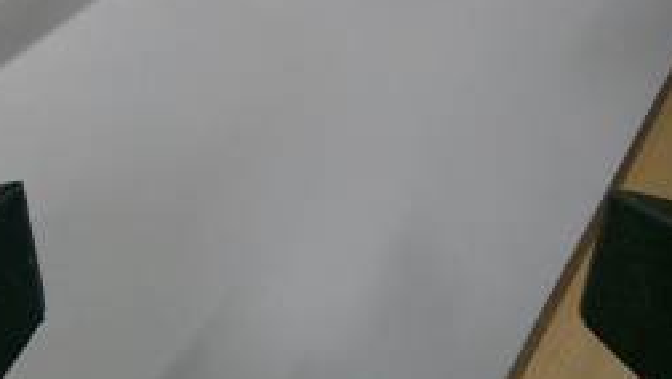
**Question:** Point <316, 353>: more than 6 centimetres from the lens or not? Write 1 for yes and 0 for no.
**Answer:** 1

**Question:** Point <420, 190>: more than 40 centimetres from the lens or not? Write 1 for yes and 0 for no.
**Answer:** 0

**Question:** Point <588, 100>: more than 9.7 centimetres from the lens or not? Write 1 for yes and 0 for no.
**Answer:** 1

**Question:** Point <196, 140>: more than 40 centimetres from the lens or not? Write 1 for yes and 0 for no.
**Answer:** 0

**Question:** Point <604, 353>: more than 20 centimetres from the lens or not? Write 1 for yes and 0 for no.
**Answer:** 0

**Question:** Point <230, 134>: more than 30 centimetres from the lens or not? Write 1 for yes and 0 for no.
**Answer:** 0

